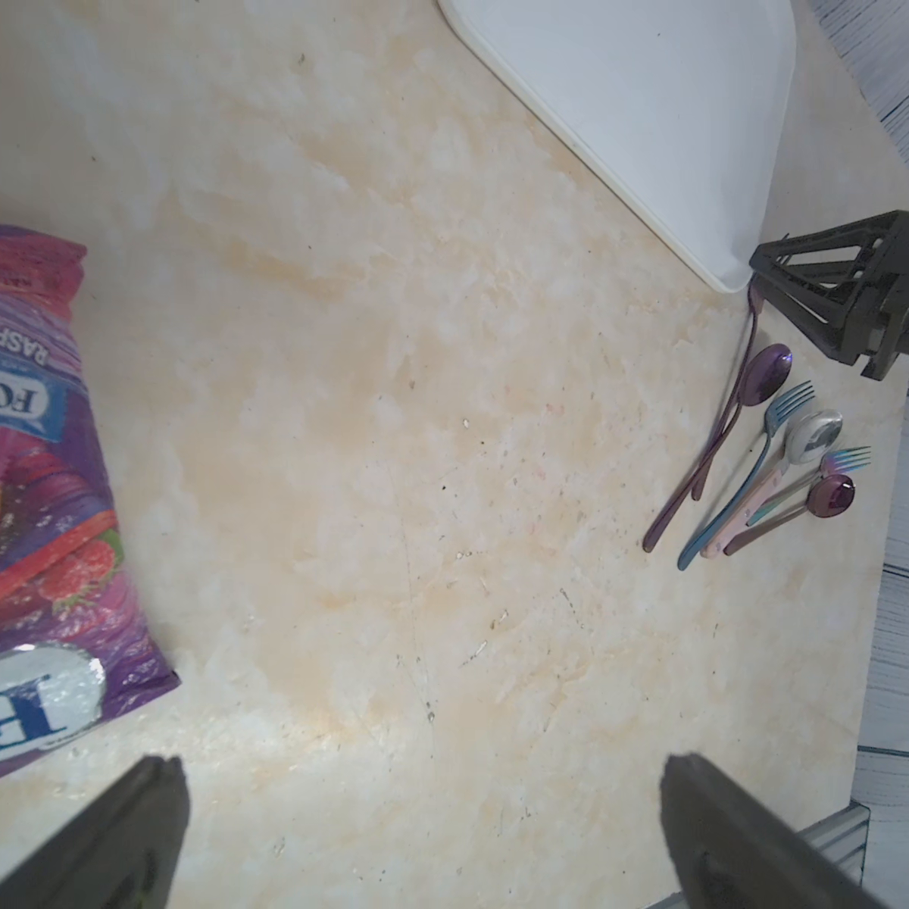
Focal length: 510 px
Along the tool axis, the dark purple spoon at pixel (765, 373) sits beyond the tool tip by 33 cm.
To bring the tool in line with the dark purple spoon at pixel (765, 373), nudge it right.
